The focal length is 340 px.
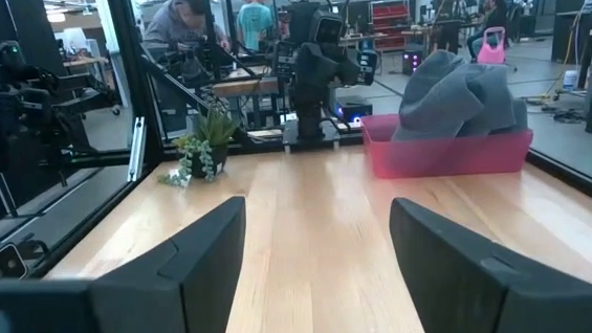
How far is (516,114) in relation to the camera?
52.0 cm

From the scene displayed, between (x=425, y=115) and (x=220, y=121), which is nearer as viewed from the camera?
(x=425, y=115)

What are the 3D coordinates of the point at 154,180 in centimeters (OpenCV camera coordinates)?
(-28.0, 2.8, 66.6)

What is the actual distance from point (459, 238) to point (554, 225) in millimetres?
432

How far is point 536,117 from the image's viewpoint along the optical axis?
3224 millimetres

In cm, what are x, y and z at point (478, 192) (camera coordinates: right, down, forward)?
(26.6, 3.7, 50.4)

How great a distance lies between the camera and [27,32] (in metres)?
2.555

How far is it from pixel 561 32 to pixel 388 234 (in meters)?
4.380

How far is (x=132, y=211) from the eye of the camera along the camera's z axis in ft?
1.801

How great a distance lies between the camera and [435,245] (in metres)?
0.081

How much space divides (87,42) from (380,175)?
4091 millimetres

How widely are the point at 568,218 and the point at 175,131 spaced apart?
71.9cm

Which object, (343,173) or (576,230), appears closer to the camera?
(576,230)

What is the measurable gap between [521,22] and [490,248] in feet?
15.944

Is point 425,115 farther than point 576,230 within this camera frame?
Yes

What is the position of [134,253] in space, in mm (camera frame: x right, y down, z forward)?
(-208, 112, 432)

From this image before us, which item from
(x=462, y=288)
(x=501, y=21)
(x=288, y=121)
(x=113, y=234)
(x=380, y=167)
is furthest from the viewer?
(x=501, y=21)

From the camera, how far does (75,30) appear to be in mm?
3509

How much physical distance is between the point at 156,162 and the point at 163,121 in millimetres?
95

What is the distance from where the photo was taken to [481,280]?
0.215 feet

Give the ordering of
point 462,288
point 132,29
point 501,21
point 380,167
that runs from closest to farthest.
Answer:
point 462,288 < point 380,167 < point 132,29 < point 501,21

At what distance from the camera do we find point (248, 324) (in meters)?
0.315

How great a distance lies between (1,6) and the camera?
7.645ft
